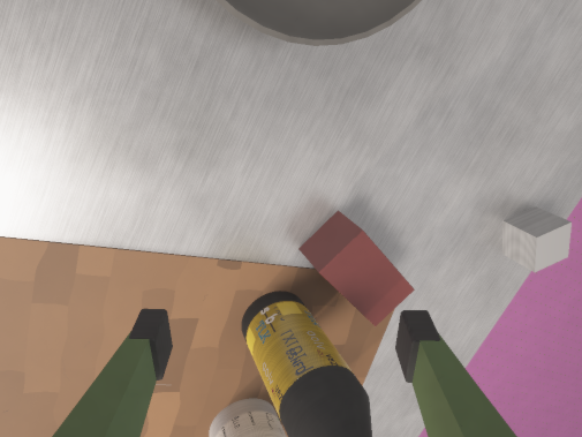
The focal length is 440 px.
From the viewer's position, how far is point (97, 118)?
257 millimetres

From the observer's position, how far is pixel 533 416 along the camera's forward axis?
2.184 metres

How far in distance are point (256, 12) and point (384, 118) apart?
0.129 metres

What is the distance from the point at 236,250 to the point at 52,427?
0.195 metres

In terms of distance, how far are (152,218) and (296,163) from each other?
4.23 inches

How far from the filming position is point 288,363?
28.2 centimetres

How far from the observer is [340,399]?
25.5cm

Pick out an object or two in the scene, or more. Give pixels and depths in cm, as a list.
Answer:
- block [356,268]: 32.0 cm
- bottle [316,394]: 25.6 cm

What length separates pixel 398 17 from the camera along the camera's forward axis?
9.90 inches

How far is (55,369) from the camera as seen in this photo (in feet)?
1.003

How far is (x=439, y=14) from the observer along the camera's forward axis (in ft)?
1.027

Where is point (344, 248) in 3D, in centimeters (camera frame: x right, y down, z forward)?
(3.7, 2.1, 31.0)

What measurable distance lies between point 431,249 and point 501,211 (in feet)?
0.249

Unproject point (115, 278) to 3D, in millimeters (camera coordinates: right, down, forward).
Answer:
(-121, 41, 297)

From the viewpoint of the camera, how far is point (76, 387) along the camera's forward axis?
318 mm
